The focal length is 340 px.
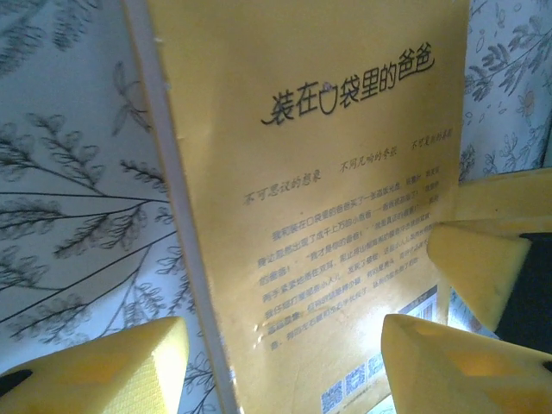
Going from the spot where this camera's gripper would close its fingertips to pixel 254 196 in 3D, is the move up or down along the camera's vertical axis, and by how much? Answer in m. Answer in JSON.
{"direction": "up", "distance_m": 0.038}

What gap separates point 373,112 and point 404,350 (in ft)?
0.276

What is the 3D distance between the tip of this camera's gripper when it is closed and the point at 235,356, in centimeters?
3.0

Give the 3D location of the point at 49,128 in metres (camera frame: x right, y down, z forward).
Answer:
(-0.059, -0.020, 0.086)

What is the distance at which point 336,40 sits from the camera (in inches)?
4.30

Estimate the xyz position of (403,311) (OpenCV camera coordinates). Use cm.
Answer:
(6.2, 5.2, 16.7)

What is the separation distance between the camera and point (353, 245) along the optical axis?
133 mm

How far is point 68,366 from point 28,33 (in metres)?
0.077

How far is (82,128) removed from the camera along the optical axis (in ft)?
0.295

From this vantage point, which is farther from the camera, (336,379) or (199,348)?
(336,379)

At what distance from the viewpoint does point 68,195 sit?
3.61 inches

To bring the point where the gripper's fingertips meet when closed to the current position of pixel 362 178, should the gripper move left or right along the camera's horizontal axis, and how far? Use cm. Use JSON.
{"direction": "right", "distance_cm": 3.0}

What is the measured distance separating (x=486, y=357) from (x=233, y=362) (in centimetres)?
7.6

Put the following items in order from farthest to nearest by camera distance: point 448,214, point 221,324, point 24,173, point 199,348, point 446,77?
1. point 448,214
2. point 446,77
3. point 199,348
4. point 221,324
5. point 24,173

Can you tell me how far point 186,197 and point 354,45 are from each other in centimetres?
7.6

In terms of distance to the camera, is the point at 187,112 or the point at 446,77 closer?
the point at 187,112

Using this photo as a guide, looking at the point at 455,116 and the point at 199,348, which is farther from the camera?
the point at 455,116

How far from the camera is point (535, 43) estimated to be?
20.9 centimetres

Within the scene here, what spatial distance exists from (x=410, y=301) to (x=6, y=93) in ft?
0.574

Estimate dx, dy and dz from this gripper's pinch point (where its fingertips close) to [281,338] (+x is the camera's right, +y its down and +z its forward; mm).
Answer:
(-1, 13, 28)

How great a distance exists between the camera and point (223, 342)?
10.9cm

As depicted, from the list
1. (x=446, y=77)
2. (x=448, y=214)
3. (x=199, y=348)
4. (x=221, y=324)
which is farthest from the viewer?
(x=448, y=214)

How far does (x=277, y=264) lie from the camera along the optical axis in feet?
0.377

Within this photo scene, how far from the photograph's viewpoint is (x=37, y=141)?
0.085m

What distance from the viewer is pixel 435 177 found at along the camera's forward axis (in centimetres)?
15.6

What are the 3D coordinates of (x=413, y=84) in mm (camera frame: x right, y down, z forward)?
(55, -50, 136)

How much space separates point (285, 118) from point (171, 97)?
35 millimetres
